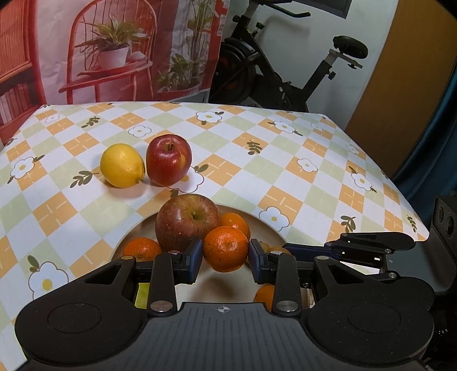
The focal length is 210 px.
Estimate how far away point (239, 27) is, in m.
1.05
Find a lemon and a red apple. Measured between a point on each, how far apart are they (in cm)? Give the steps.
Lemon: at (121, 164), depth ~ 23.8 cm
Red apple: at (168, 153), depth ~ 25.0 cm
Offset in the image plane ~ 5.9 cm
Depth offset = 25.0 - 23.8 = 1.2 cm
Total distance = sqrt(offset in the image plane**2 + depth offset**2) = sqrt(5.9**2 + 1.2**2) = 6.0 cm
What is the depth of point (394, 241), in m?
0.17
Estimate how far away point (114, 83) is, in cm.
73.3
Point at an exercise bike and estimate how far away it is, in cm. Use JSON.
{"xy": [237, 80], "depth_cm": 127.5}
